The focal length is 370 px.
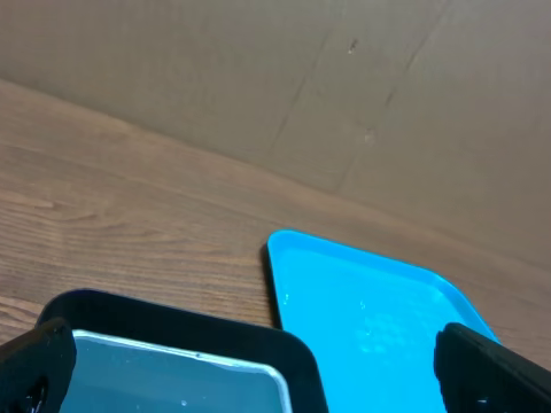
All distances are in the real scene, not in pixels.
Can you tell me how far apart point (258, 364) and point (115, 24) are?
477 millimetres

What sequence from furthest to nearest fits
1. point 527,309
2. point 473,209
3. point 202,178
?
point 473,209
point 527,309
point 202,178

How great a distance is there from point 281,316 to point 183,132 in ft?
1.20

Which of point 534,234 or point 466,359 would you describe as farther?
point 534,234

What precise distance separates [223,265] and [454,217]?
1.805ft

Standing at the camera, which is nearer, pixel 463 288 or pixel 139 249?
pixel 139 249

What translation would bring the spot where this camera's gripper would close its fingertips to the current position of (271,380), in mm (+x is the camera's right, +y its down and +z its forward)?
(3, 98, 187)

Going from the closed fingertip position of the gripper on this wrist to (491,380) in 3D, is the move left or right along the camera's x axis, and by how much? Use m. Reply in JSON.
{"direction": "right", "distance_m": 0.049}

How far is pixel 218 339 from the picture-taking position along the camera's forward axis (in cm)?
27.1

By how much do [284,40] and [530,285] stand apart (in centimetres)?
64.1

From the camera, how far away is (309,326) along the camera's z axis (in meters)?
0.36

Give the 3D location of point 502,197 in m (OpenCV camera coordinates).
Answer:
(0.439, -0.017, 0.743)

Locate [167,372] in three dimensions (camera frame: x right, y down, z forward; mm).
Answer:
(-74, 113, 250)

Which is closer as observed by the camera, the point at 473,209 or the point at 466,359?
the point at 466,359

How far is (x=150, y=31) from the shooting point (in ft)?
1.67

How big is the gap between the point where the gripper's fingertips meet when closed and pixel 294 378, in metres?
0.21

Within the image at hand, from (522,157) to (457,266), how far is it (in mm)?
245

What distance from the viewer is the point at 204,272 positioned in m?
0.36

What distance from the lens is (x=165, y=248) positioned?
0.37m

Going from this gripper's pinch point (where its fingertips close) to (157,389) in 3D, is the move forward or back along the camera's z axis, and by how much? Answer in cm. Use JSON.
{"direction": "forward", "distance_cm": 14.3}

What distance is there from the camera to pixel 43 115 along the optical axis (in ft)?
1.54

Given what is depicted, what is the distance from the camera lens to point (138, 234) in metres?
0.36

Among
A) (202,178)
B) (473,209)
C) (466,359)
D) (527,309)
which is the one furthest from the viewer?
(473,209)

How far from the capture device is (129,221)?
0.37 m

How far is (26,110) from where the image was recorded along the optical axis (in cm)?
46.4

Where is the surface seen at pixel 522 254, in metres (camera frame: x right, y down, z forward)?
(0.535, 0.103, 0.831)

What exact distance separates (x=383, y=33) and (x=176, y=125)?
34.3cm
